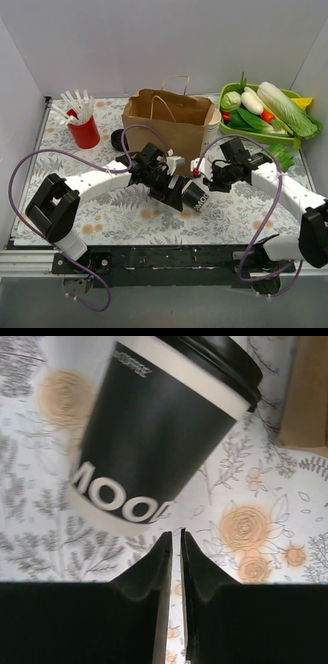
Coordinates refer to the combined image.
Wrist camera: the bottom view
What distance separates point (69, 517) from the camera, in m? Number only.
0.221
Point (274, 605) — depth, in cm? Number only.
3.2
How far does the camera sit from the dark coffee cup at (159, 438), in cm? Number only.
13.0
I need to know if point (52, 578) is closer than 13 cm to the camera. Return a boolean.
false
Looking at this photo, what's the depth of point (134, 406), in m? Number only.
0.125
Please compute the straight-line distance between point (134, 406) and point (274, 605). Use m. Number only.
0.112
